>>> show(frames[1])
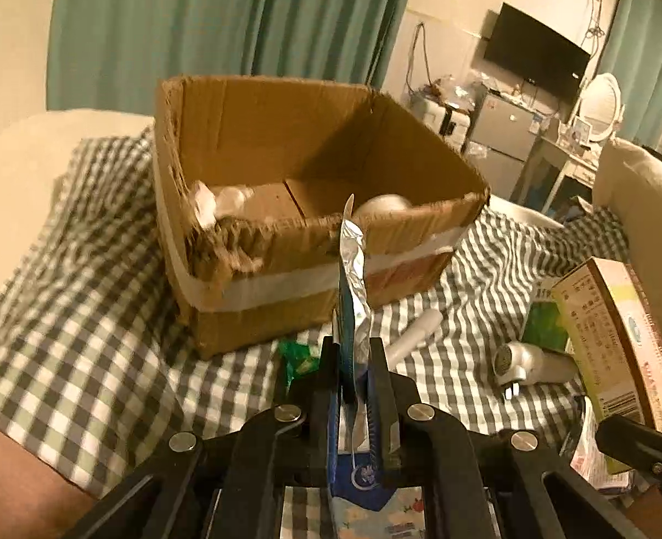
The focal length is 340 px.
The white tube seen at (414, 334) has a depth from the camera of 30.5cm.
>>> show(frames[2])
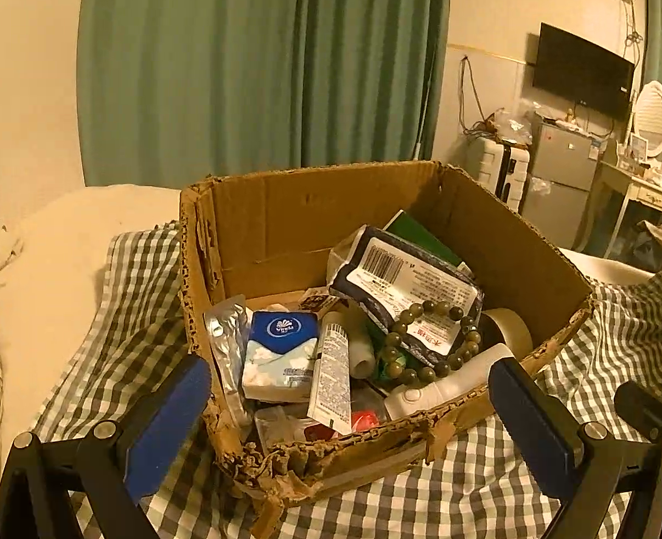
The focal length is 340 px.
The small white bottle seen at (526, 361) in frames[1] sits 27.7cm from the camera.
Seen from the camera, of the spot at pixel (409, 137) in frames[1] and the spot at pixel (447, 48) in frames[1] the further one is the spot at pixel (447, 48) in frames[1].
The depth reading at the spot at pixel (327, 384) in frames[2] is 20.0cm.
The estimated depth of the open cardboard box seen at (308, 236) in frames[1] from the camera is 18.2cm.
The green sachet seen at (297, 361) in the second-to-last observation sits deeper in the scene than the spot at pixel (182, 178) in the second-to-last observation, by 8.7cm.
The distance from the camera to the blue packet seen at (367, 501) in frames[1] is 17.7cm.
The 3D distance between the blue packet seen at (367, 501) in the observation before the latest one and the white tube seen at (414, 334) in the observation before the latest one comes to 16.4cm.
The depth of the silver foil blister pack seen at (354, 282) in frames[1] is 9.7cm.
